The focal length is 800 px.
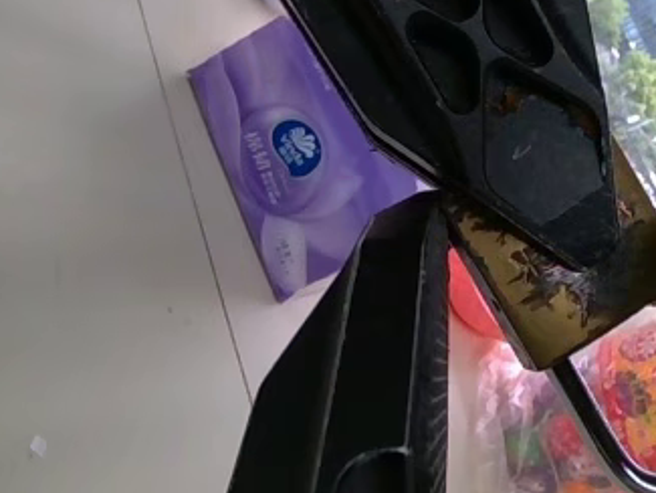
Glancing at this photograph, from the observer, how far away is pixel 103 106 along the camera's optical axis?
12.37 inches

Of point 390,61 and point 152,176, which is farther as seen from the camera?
point 152,176

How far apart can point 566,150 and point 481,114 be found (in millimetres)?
12

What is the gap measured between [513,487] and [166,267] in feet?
0.760

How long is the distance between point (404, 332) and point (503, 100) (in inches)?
1.25

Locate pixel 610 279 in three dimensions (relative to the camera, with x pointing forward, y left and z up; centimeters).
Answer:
(9.5, -3.5, -0.4)

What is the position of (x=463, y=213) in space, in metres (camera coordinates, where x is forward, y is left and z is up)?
(0.095, -0.016, 0.004)

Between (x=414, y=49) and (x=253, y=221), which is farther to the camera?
(x=253, y=221)

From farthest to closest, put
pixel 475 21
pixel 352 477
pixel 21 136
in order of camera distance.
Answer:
pixel 21 136 > pixel 475 21 > pixel 352 477

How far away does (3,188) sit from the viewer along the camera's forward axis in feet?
0.831

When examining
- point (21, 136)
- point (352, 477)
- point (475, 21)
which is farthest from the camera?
point (21, 136)

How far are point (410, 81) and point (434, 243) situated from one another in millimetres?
18

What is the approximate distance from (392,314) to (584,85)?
1.38 inches

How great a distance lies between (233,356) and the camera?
1.027 feet

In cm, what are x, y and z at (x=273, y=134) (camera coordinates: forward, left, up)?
(33.2, 2.2, 4.7)

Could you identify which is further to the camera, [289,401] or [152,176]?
[152,176]

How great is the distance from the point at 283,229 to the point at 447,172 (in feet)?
0.826

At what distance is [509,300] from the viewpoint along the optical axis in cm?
9.6

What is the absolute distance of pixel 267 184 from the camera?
1.113 ft

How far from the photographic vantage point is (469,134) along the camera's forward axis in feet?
0.280

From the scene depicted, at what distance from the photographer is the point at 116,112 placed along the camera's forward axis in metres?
0.318

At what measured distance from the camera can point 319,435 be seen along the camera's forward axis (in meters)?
0.063

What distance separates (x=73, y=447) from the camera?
0.767 ft
